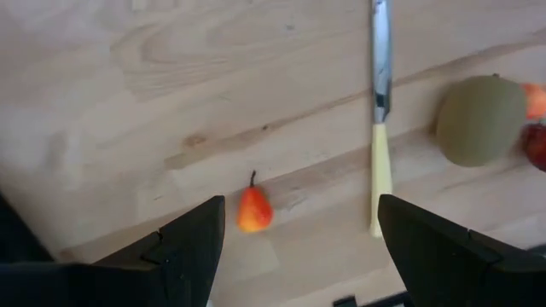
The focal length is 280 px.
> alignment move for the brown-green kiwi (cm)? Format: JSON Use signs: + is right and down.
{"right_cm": 14.1, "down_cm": -1.2}
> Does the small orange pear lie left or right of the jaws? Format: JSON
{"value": "left"}
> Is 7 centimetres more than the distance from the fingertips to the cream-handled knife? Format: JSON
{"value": false}
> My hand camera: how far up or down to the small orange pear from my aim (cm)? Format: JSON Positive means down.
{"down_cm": 6.5}
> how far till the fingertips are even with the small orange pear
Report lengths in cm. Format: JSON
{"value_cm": 10.1}
